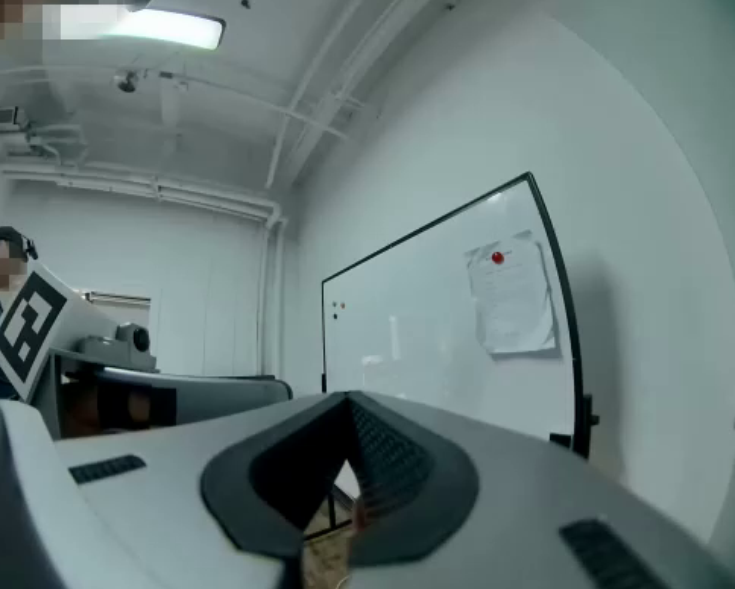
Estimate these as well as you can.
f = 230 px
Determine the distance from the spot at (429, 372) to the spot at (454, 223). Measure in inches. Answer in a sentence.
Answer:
A straight line from the spot at (429, 372) to the spot at (454, 223) would be 19.1 in long.
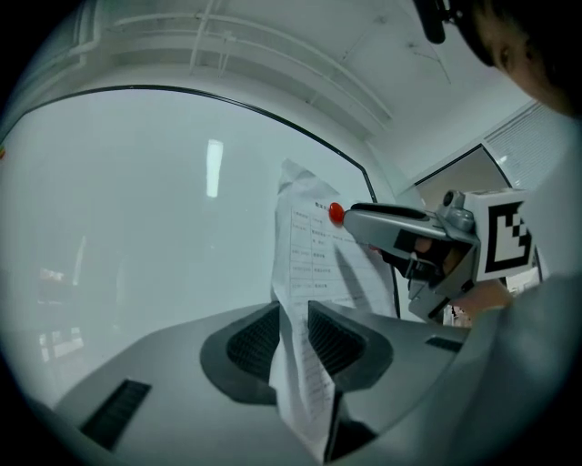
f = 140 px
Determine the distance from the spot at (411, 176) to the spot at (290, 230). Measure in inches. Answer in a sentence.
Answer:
A straight line from the spot at (411, 176) to the spot at (290, 230) would be 66.0 in long.
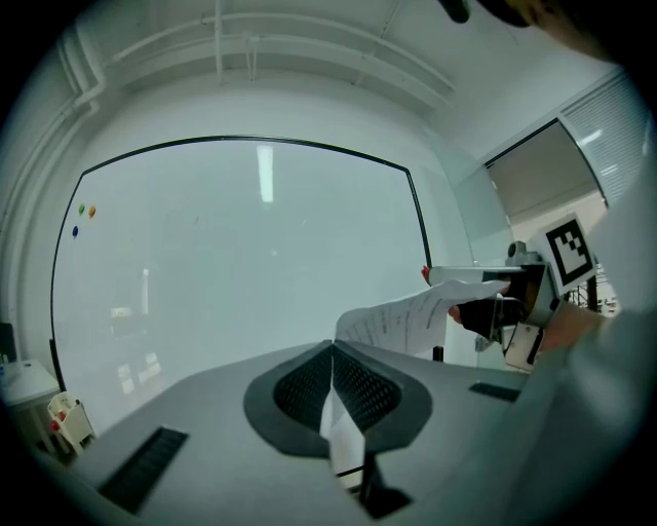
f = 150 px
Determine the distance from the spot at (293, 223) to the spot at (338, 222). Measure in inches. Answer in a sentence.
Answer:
A straight line from the spot at (293, 223) to the spot at (338, 222) would be 3.7 in long.
